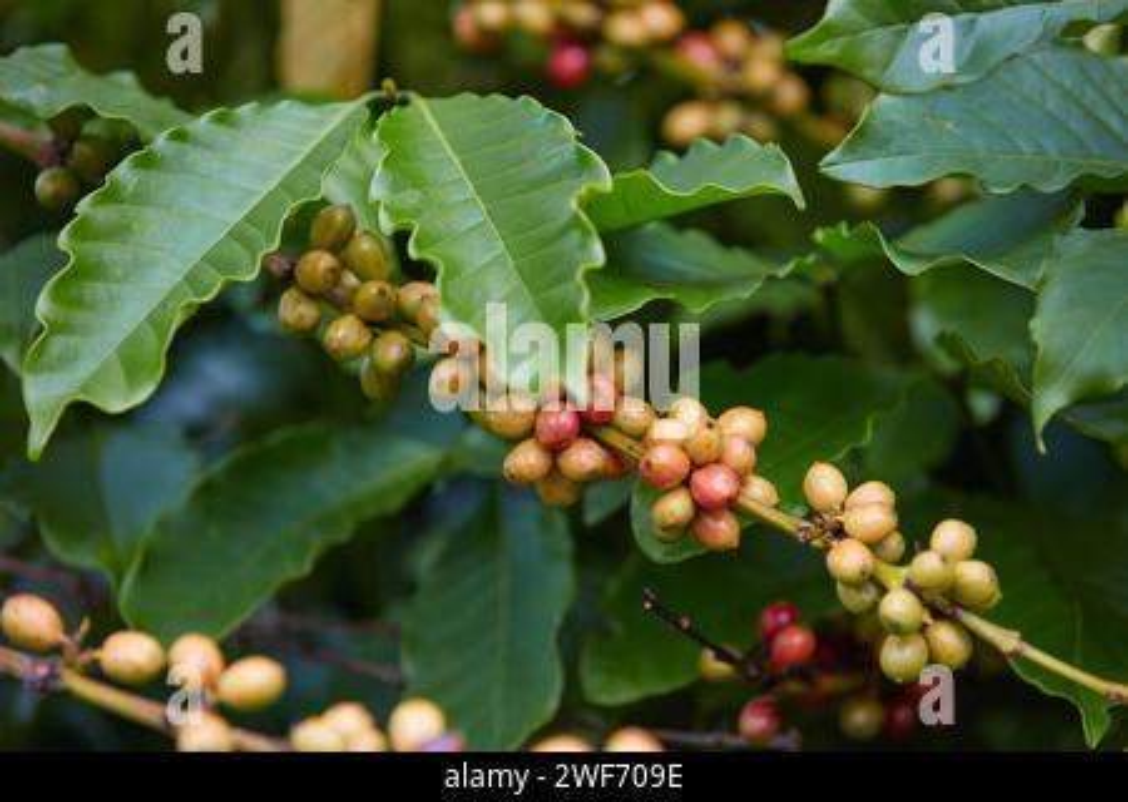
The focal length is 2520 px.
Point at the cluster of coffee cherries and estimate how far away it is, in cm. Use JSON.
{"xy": [898, 585], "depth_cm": 55.8}
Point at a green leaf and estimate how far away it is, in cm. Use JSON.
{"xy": [169, 249], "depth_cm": 57.9}
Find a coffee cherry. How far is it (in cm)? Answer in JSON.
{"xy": [251, 682], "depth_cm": 57.0}
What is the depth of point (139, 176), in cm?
59.1
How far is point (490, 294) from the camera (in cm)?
55.1
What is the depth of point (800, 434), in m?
0.664
